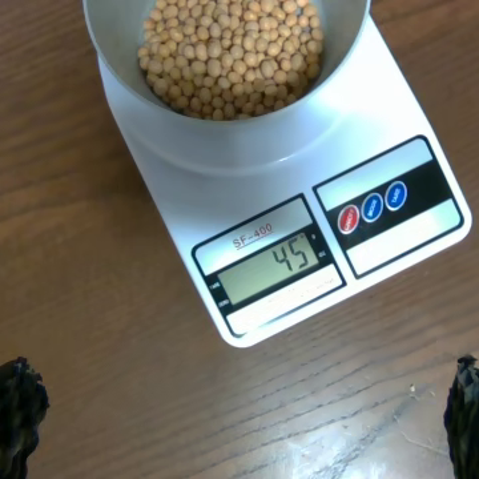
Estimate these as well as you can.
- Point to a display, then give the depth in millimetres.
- (277, 260), 232 mm
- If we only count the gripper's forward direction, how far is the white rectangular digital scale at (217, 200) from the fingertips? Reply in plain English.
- Projected onto the approach axis, the distance from the fingertips to the white rectangular digital scale at (217, 200) comes to 145 mm.
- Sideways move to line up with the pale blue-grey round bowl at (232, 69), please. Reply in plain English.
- To line the gripper up with the pale blue-grey round bowl at (232, 69), it needs to move 8 mm to the left.
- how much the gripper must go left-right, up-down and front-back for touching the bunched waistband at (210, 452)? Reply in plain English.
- I can't find the bunched waistband in this picture.
